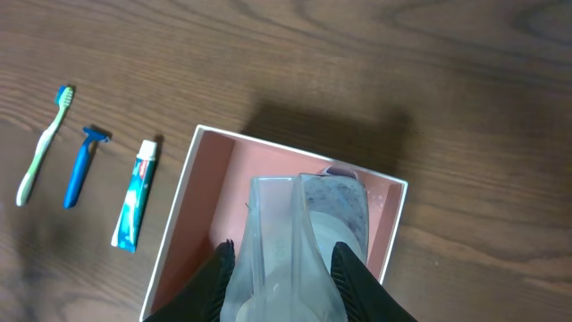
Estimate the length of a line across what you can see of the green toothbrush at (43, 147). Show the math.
Real span ≈ 18.7 cm
Edge pixels: (20, 205), (69, 85)
Span in the image = √((69 − 20)² + (205 − 85)²) = 130 px
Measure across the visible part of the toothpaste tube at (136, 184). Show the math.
Real span ≈ 14.4 cm
Edge pixels: (122, 248), (147, 140)
Span in the image = √((147 − 122)² + (248 − 140)²) = 111 px
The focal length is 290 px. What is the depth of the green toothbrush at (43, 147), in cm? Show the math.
Distance = focal length × real span / span in the image = 290 × 18.7 / 130 = 41.7 cm
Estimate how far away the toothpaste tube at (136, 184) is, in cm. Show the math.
Distance = focal length × real span / span in the image = 290 × 14.4 / 111 = 37.6 cm
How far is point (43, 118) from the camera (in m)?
0.430
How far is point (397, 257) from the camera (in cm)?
30.4
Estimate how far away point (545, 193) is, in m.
0.279
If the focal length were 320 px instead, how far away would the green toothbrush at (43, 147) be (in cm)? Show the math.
Distance = focal length × real span / span in the image = 320 × 18.7 / 130 = 46.0 cm
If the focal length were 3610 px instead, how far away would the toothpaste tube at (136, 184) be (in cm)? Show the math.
Distance = focal length × real span / span in the image = 3610 × 14.4 / 111 = 468.3 cm
